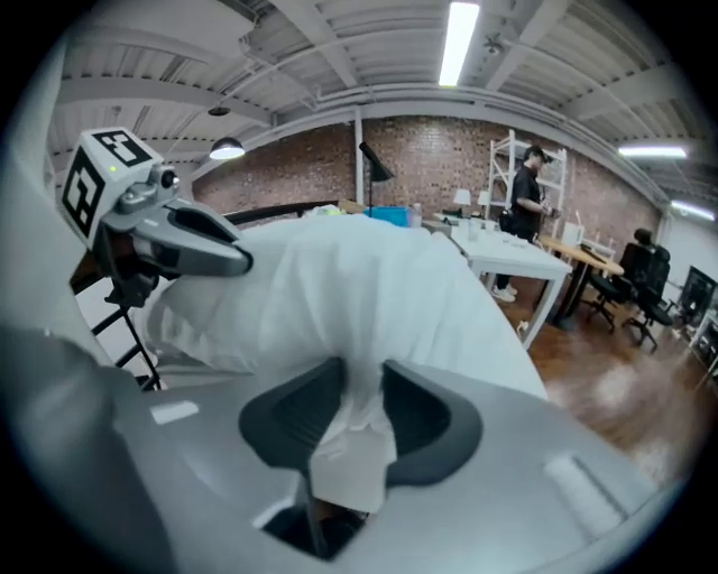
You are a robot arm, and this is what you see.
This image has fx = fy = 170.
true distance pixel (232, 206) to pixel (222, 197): 52 centimeters
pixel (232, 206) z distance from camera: 365 centimeters
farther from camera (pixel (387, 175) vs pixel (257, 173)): pixel (257, 173)
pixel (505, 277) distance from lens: 155 centimeters
